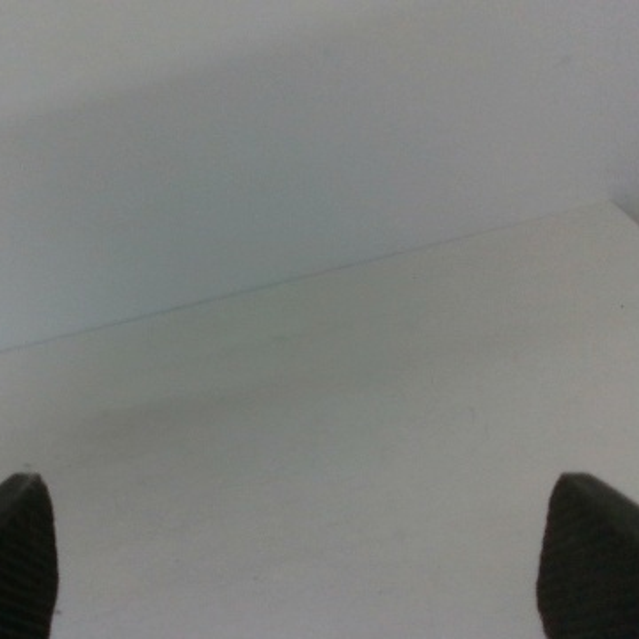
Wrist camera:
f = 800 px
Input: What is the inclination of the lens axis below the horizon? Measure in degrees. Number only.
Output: 26
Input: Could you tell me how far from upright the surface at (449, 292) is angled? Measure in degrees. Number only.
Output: 90
